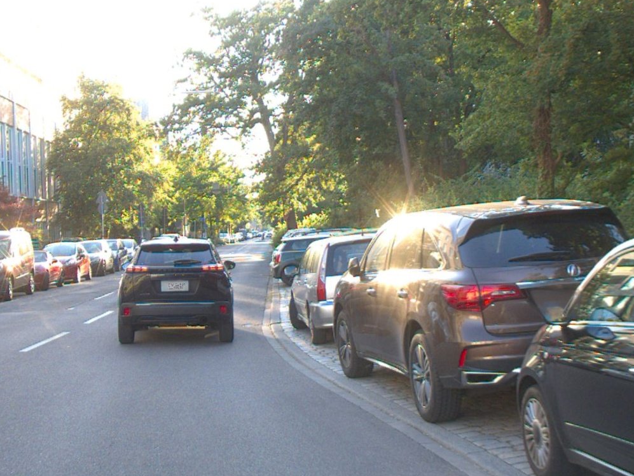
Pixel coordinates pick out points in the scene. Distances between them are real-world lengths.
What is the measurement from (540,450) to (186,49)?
72362 mm

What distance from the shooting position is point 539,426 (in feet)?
21.4

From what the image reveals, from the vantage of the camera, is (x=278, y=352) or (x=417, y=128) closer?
(x=278, y=352)

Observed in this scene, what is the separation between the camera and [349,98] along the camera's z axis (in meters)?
30.6

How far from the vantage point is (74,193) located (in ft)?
240

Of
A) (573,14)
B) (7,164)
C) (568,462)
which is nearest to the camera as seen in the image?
(568,462)

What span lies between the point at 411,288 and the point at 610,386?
3.52 meters

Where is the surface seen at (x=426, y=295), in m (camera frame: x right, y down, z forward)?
(0.89, 0.45, 8.49)

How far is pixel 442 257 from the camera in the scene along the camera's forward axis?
8.36m

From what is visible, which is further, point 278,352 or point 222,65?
point 222,65

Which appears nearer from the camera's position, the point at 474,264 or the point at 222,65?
the point at 474,264

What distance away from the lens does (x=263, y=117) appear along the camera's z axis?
7584 centimetres

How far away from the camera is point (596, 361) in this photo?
553cm

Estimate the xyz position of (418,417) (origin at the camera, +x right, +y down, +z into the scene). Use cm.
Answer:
(86, 146, 888)

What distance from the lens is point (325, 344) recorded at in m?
14.4

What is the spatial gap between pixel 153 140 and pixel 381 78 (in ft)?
159

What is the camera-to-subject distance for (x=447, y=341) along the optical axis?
7.94 m

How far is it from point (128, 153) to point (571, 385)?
68.8 metres

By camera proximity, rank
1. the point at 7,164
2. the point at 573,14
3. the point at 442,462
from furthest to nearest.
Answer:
the point at 7,164, the point at 573,14, the point at 442,462

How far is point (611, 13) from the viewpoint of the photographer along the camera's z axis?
14.4 m

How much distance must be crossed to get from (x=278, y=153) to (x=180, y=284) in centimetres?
6300

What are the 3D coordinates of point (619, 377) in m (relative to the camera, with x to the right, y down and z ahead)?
(1.55, 0.68, 5.36)

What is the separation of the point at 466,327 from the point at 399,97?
1022 inches
